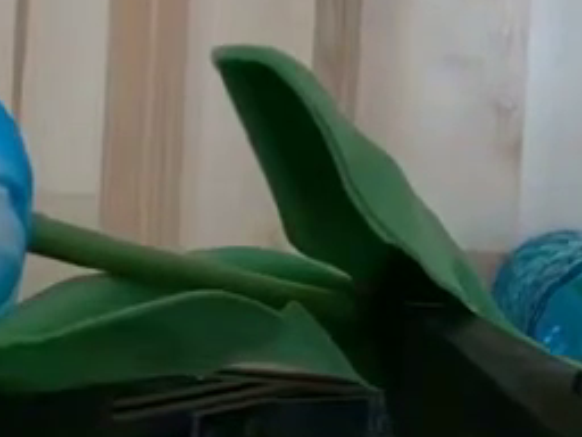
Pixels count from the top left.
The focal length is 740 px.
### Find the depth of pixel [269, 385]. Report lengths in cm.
30.2

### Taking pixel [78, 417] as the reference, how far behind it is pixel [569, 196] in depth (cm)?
24.3

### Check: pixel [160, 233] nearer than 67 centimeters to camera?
yes

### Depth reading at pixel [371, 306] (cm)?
10.8

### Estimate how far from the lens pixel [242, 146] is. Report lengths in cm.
32.0

